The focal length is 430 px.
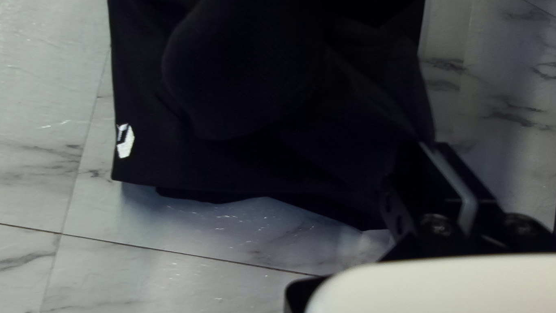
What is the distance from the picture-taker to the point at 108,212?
0.268 metres

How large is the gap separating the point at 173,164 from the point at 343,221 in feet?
0.487

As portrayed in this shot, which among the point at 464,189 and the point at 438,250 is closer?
the point at 438,250

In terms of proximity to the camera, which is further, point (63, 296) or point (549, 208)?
point (549, 208)

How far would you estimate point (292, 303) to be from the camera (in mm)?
96

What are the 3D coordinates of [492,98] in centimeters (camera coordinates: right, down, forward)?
(21.1, -5.7, 43.9)

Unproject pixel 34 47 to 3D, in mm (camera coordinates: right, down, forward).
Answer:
(-149, -67, 254)

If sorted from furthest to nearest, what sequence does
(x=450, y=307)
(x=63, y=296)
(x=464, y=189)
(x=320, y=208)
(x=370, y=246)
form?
(x=370, y=246) → (x=320, y=208) → (x=63, y=296) → (x=464, y=189) → (x=450, y=307)

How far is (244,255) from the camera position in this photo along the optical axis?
30.9 cm

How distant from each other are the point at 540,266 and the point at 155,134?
0.706 ft

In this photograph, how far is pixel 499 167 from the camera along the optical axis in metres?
0.438

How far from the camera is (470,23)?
1.413 ft

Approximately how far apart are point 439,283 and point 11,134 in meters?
0.255

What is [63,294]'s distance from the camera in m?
0.253

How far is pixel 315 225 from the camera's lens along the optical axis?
0.337m

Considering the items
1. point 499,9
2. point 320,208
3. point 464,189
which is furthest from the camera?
point 499,9

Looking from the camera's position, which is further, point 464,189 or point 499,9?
point 499,9

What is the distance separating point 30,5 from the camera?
0.254 meters

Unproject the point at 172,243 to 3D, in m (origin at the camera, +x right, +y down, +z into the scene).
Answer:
(-0.072, 0.059, 0.285)

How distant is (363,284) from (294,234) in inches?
10.12

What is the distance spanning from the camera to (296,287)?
0.103 m

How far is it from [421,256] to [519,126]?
0.417 meters

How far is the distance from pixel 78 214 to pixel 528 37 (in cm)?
46.7
